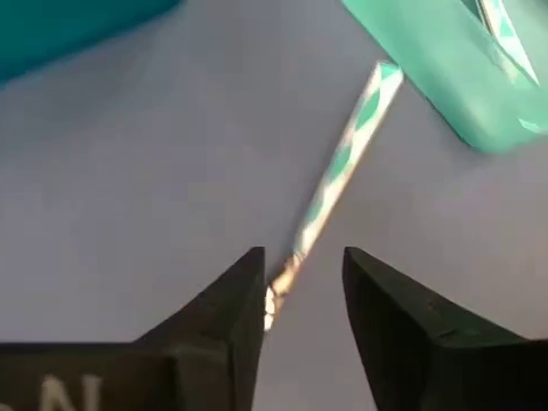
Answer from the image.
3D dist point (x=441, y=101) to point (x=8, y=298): 0.253 m
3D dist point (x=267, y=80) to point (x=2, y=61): 0.152 m
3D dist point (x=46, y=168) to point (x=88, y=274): 0.067 m
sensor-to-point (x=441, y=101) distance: 0.205 m
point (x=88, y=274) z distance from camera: 0.194 m
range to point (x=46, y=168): 0.210 m
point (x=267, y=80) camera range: 0.222 m
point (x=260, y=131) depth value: 0.213 m
